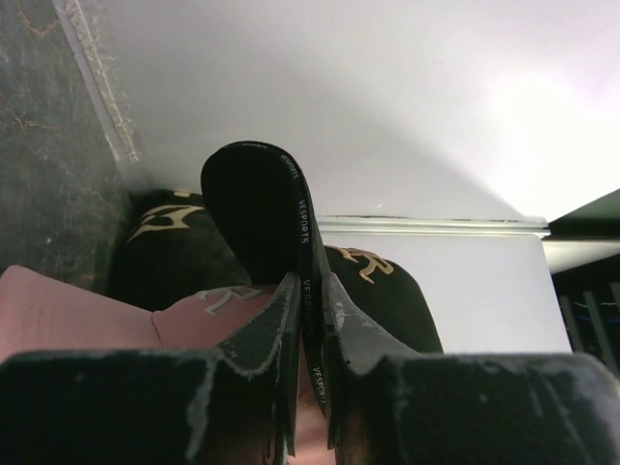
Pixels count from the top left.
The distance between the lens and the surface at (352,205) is 736 millimetres.
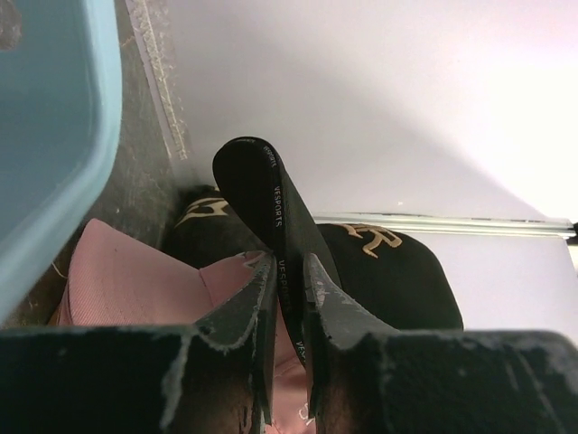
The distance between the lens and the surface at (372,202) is 731 millimetres.
